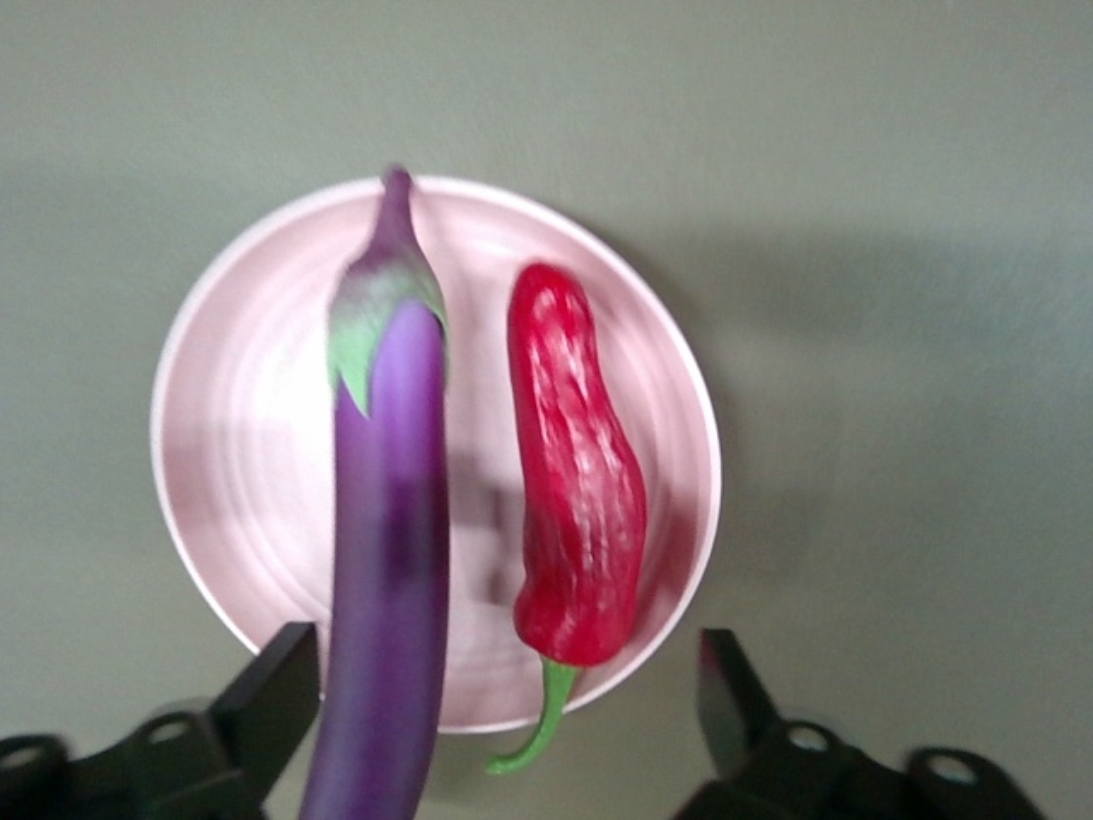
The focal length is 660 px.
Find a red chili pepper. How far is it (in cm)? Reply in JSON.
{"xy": [574, 614], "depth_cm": 21.5}
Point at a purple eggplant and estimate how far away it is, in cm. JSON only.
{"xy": [388, 619], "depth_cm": 20.4}
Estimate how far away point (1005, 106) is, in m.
0.202
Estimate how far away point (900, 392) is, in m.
0.226
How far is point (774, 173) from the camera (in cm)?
21.3
